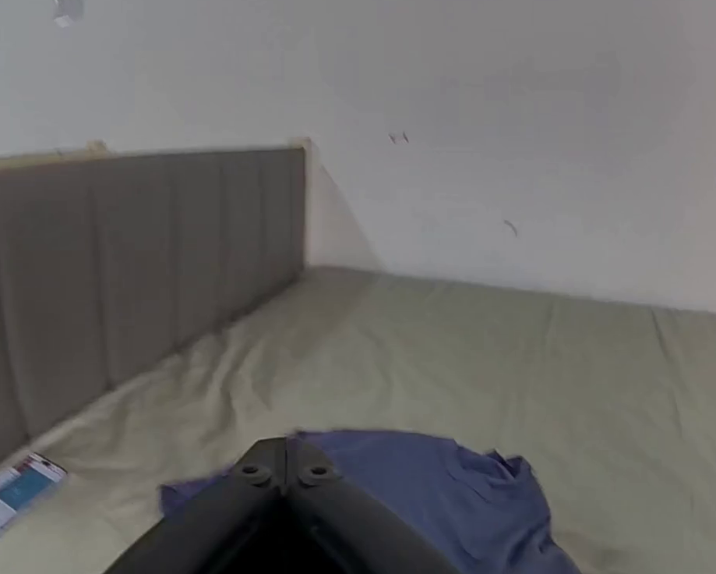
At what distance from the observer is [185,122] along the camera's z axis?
4.278 ft

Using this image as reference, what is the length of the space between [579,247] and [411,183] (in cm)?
50.1

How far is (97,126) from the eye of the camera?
1389mm

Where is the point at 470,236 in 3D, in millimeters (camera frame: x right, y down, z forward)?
(316, -135, 1206)

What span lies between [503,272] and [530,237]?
0.122 metres

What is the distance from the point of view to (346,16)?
1.100m

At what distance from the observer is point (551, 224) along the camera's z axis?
44.77 inches

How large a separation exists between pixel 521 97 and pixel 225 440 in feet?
3.474

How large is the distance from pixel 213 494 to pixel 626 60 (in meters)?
1.313

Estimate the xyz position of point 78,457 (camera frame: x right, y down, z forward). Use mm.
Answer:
(-333, 220, 445)

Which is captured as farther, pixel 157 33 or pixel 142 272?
pixel 157 33

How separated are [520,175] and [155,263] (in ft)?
3.068

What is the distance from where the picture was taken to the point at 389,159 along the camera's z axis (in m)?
1.197

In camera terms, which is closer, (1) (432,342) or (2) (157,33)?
(1) (432,342)

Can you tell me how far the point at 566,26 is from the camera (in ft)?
3.167

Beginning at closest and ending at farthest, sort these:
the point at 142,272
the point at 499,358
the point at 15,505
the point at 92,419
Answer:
the point at 15,505, the point at 92,419, the point at 142,272, the point at 499,358

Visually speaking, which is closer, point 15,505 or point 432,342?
point 15,505

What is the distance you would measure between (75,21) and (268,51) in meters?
0.913

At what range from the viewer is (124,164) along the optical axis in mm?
538

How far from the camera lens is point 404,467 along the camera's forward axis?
1.620ft

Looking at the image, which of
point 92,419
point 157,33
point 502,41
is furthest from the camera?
point 157,33

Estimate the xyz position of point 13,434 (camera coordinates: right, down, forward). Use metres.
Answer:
(-0.402, 0.190, 0.402)

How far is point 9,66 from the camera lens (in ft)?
4.681
